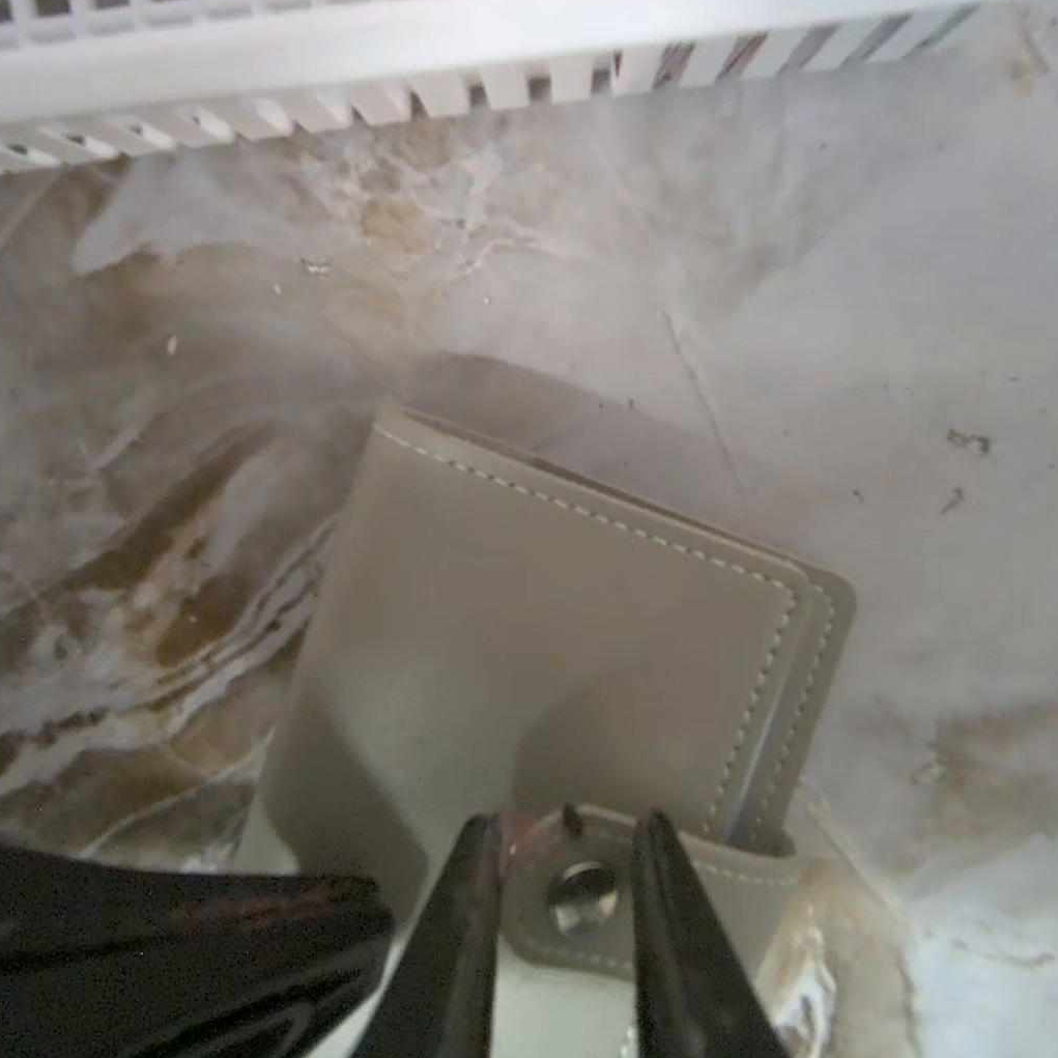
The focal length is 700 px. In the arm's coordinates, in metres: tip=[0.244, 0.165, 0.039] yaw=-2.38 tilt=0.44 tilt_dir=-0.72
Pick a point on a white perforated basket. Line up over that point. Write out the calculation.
White perforated basket: at (33, 15)
Spot straight below the gripper: (573, 843)
Offset right in the picture ~ -0.090 m
Offset up in the picture ~ 0.117 m
Picture right, in the arm's axes = (cos(yaw), sin(yaw)) = (cos(-2.38), sin(-2.38)) = (-0.724, -0.690)
Picture up, in the arm's axes = (-sin(yaw), cos(yaw)) = (0.690, -0.724)
Move = offset right * picture right + offset up * picture up = -0.090 * (-0.724, -0.690) + 0.117 * (0.690, -0.724) = (0.146, -0.023) m
Target = tip + move = (0.244, 0.165) + (0.146, -0.023) = (0.390, 0.142) m
Distance to move = sqrt(0.146**2 + (-0.023)**2) = 0.148 m
Lined up already (within 0.02 m)? 0.148 >= 0.02, so no
